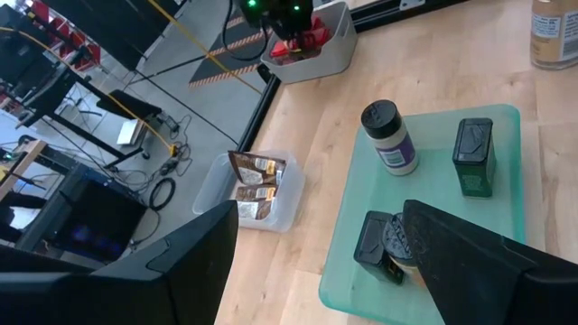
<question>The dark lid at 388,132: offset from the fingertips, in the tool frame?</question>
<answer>right: 10.4 cm, down: 2.6 cm, forward: 24.3 cm</answer>
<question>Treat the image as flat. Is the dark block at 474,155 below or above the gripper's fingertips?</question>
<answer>above</answer>
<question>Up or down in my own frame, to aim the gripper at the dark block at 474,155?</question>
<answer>down</answer>
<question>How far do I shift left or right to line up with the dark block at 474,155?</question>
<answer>right: 17.5 cm</answer>
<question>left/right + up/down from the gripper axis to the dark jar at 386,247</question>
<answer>right: 8.1 cm, down: 11.4 cm</answer>
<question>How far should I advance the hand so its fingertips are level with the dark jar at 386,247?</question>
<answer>13.9 cm</answer>
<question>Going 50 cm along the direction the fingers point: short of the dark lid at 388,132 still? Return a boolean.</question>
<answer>false</answer>
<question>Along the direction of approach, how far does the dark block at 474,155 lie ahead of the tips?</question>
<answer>18.4 cm</answer>
